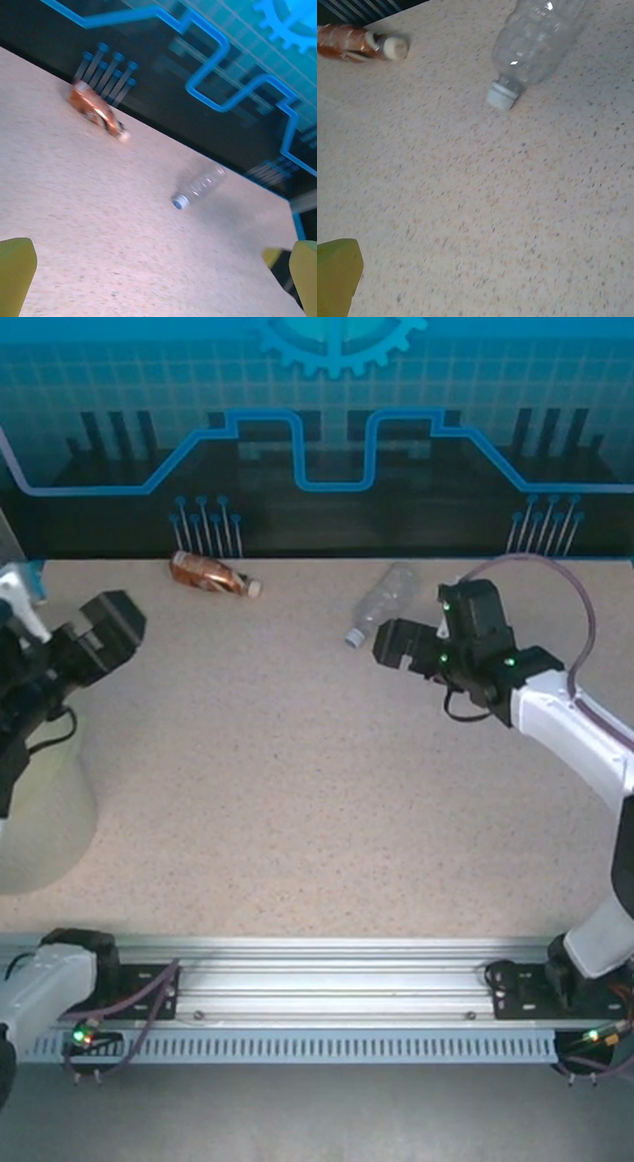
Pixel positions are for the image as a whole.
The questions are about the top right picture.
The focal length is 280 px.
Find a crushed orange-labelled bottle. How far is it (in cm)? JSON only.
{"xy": [354, 42], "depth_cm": 41.1}
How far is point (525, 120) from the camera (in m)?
0.30
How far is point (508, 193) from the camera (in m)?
0.29
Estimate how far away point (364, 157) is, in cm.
40.0
